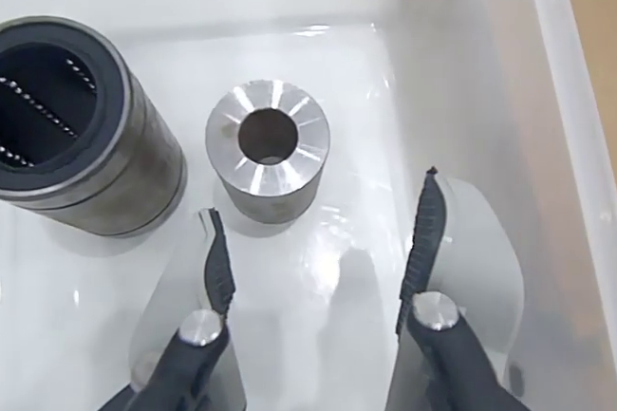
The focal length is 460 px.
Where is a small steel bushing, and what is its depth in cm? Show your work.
Location: (266, 146)
Opposite edges: (206, 132), (323, 166)
Apparent size = √((323 - 206)² + (166 - 132)²) = 122 px
Actual size ≈ 3.8 cm
Depth = focal length · actual size / apparent size = 460 · 3.8 / 122 = 14.3 cm
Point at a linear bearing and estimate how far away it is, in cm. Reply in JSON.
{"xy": [55, 121], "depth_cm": 15.3}
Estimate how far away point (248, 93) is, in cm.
14.3
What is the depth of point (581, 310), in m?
0.10
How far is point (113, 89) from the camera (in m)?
0.12
